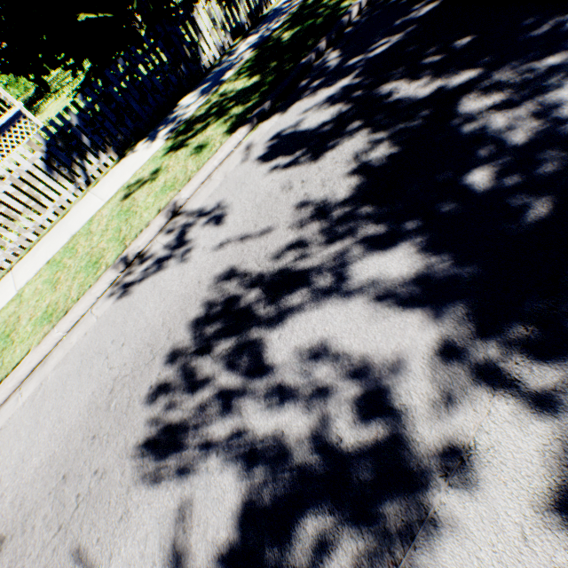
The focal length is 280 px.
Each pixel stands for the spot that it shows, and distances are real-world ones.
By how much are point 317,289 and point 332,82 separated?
3738 millimetres

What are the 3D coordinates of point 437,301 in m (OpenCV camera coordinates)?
(1.16, 0.13, 2.15)

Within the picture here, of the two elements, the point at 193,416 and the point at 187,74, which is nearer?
the point at 193,416

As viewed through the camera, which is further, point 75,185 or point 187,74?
point 187,74

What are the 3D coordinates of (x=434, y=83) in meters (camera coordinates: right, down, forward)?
(1.81, -2.41, 3.42)

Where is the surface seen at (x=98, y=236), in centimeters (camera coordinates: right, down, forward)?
(-319, -82, 489)

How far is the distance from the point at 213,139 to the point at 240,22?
191 inches

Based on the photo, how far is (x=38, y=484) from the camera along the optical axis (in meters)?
2.87

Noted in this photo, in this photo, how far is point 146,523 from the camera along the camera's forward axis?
87.4 inches

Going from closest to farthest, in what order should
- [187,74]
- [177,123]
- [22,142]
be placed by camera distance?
[177,123] → [187,74] → [22,142]

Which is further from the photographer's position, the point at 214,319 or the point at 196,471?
the point at 214,319

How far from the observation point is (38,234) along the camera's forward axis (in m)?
6.45

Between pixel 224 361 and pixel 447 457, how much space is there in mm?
1841

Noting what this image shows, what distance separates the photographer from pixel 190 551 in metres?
1.99

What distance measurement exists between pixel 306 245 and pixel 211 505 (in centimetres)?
235

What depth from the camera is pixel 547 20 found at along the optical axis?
316 centimetres

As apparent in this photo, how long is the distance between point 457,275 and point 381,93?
2933 mm

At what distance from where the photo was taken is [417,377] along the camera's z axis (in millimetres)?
1948

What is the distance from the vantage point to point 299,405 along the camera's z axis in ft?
7.16

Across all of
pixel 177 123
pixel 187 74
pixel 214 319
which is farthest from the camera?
pixel 187 74

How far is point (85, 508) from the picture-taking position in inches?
98.8

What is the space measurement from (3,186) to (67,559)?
639cm

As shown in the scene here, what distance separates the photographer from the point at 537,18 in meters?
3.24
